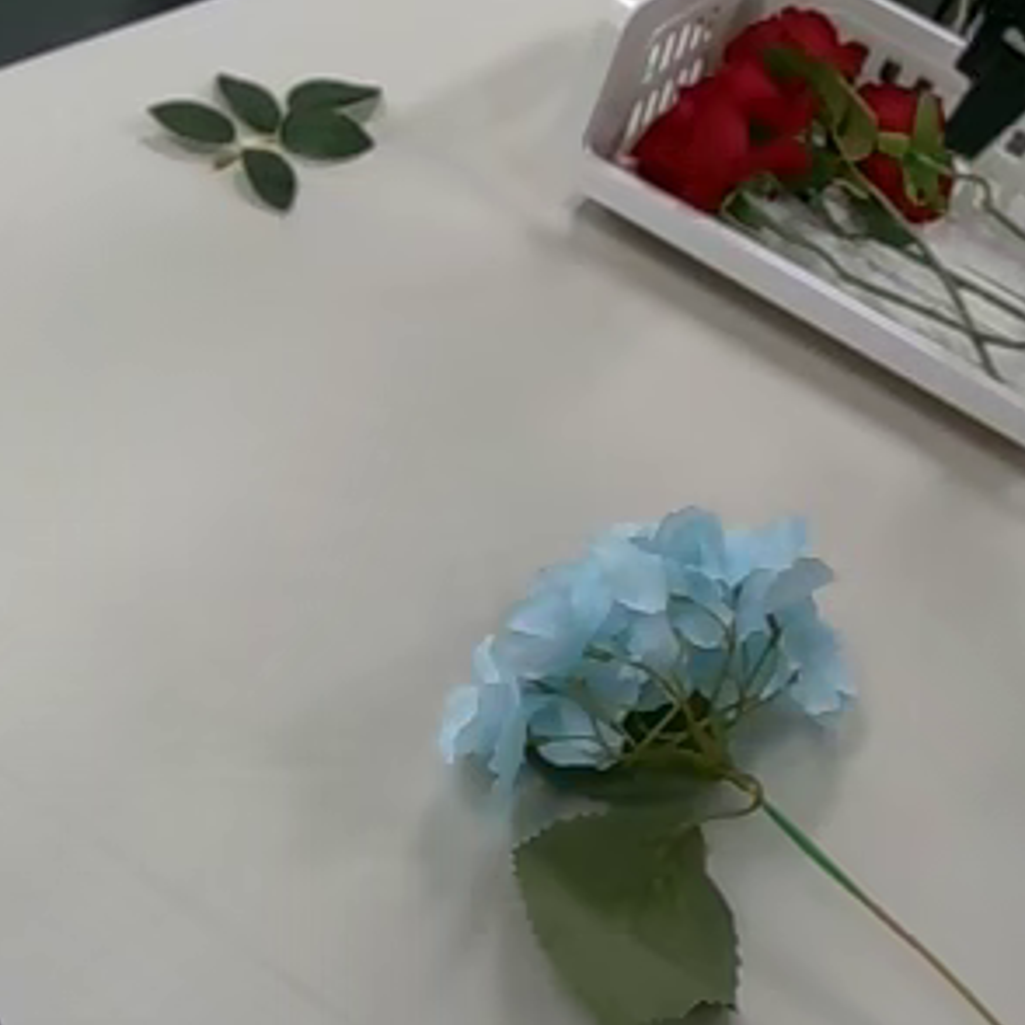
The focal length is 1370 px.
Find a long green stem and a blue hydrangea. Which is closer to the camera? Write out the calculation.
Long green stem: pixel (768, 807), depth ≈ 51.6 cm
Blue hydrangea: pixel (587, 660), depth ≈ 45.2 cm
Comparison: 45.2 < 51.6
Answer: blue hydrangea
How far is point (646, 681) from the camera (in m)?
0.477
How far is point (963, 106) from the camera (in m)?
0.662
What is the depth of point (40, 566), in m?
0.487
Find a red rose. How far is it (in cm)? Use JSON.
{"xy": [803, 33], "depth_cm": 90.2}
